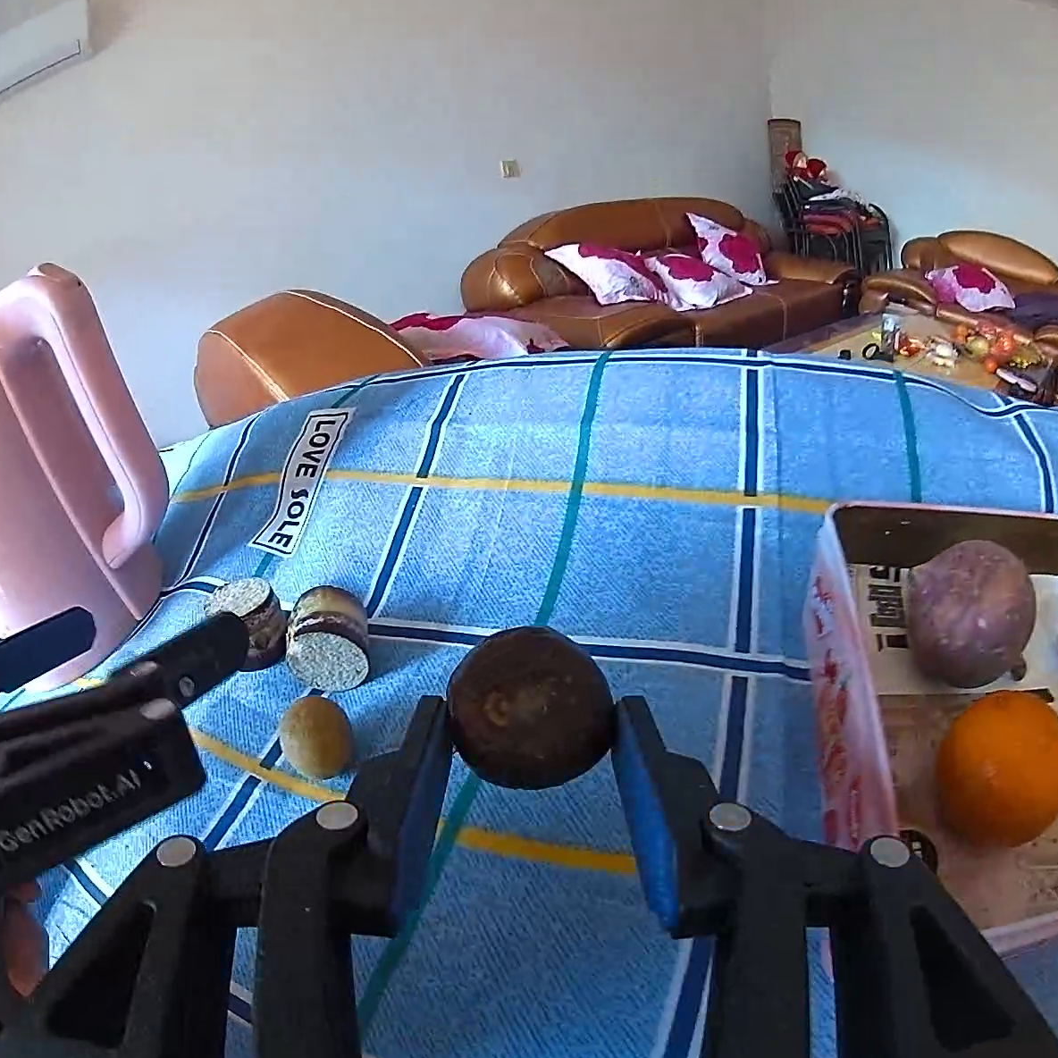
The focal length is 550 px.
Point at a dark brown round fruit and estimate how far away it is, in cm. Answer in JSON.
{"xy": [528, 701], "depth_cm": 11.0}
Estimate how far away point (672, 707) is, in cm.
17.3
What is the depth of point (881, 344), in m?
1.282
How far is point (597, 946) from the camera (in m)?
0.116
